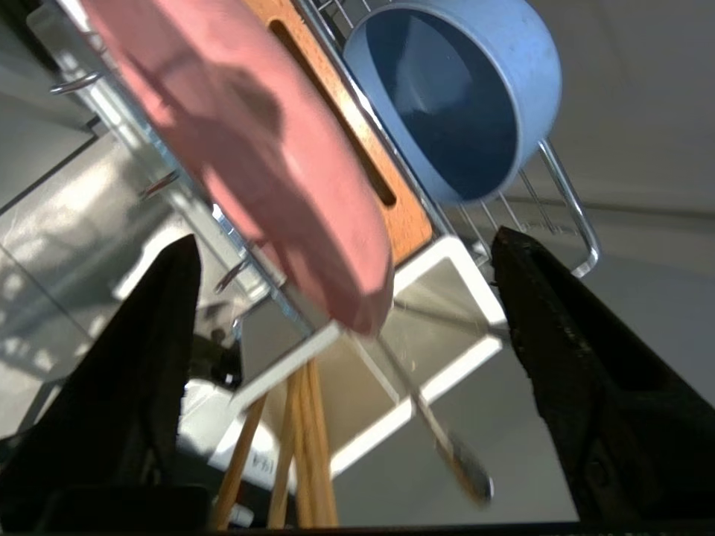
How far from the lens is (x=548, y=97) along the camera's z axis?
0.234 meters

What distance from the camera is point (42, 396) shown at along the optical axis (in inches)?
32.29

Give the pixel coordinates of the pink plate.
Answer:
(254, 148)

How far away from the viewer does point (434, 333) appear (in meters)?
0.310

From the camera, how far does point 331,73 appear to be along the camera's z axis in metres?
0.247

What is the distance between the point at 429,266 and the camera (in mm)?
275

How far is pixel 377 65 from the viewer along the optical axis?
0.277m

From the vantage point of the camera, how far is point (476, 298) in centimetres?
28.5

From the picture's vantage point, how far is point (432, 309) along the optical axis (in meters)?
0.318
